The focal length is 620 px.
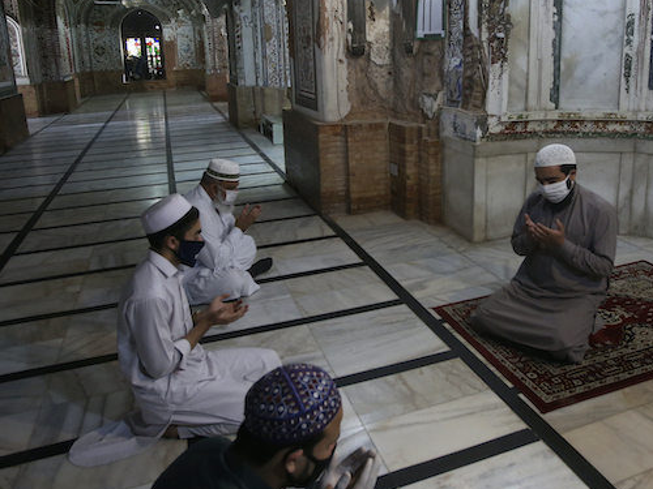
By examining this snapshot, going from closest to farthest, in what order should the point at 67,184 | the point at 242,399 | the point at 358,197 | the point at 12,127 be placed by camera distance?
the point at 242,399 < the point at 358,197 < the point at 67,184 < the point at 12,127

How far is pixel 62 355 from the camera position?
3.37 metres

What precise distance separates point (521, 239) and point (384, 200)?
2.74 meters

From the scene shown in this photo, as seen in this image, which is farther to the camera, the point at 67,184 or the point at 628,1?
the point at 67,184

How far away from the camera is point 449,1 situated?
4690 mm

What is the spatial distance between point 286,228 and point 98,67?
20829 millimetres

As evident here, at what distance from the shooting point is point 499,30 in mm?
4380

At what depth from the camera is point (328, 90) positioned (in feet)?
18.2

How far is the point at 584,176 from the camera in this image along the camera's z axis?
4.77 metres

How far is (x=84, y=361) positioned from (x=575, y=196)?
264 cm

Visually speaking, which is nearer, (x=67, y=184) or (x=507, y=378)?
(x=507, y=378)

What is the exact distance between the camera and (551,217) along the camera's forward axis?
123 inches

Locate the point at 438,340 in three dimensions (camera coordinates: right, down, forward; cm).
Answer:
(59, 51, 326)

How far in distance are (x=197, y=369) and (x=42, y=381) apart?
1043mm

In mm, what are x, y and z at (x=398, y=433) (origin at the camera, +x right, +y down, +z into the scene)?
(296, 769, 2502)

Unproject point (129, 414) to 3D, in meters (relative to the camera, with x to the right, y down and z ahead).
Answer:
(-0.79, 0.69, 2.59)

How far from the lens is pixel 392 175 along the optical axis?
5716 millimetres

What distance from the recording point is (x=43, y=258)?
16.3 feet

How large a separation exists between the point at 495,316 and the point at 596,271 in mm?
547

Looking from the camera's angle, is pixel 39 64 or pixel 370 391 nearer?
pixel 370 391

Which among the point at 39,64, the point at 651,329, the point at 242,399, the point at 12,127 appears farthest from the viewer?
the point at 39,64

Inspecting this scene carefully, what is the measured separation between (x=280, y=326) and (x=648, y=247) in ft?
9.40

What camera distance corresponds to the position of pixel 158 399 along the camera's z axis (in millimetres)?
2415
